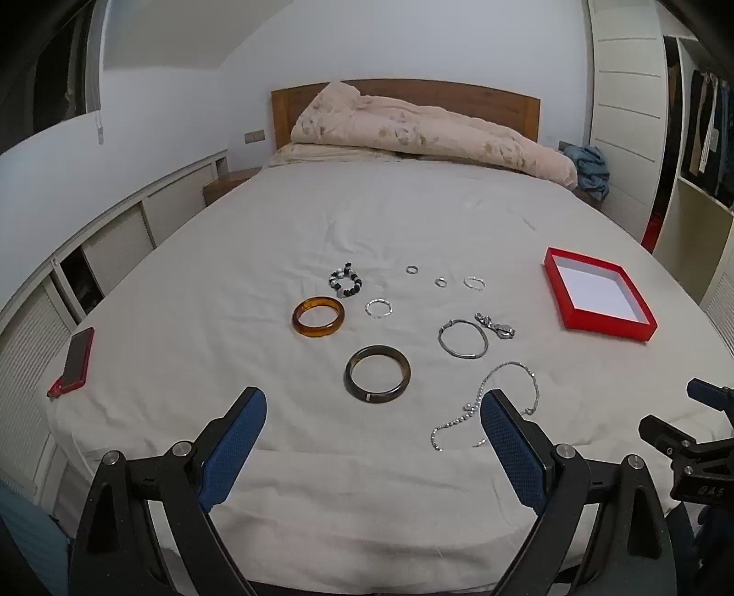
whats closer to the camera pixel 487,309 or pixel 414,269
pixel 487,309
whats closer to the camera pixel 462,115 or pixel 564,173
pixel 564,173
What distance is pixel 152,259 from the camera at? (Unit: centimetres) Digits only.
60.8
